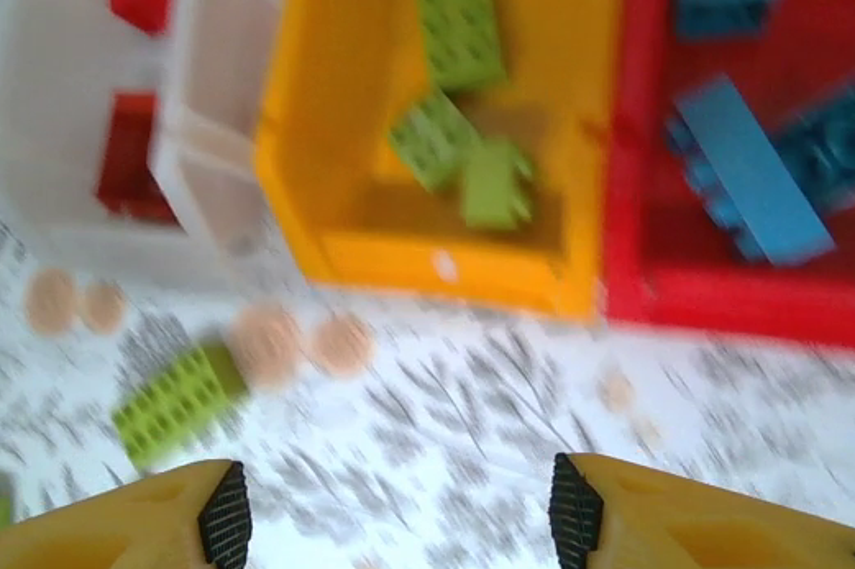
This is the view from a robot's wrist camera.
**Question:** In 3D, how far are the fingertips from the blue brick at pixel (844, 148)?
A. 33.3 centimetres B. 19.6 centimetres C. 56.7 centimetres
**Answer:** B

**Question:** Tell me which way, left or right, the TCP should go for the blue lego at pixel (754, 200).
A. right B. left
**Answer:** A

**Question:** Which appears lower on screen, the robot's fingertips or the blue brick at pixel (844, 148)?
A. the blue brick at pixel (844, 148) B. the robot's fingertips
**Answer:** B

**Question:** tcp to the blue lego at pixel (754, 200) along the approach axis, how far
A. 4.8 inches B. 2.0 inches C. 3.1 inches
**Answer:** A

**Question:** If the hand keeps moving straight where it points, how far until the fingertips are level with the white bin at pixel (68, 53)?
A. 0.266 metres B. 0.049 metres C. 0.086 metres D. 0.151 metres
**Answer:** A

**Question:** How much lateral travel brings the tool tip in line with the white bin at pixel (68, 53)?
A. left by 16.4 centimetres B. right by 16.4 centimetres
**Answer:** A

